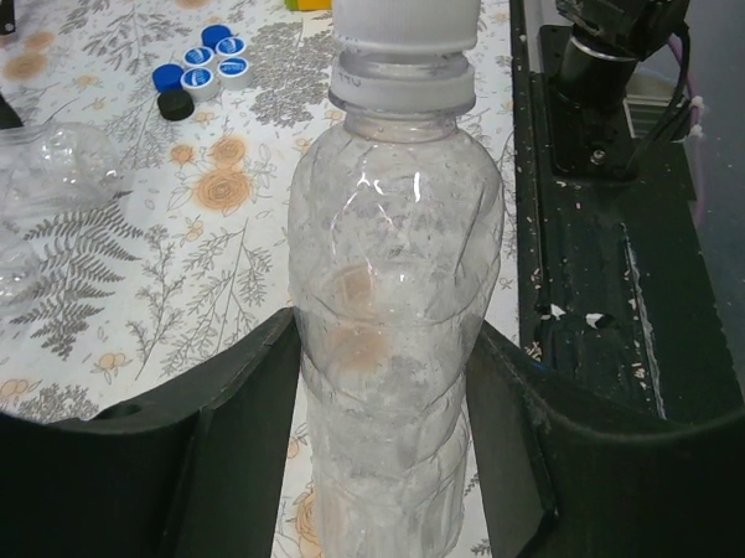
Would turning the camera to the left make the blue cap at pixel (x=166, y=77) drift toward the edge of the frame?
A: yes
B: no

B

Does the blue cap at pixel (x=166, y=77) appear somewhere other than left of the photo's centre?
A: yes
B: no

B

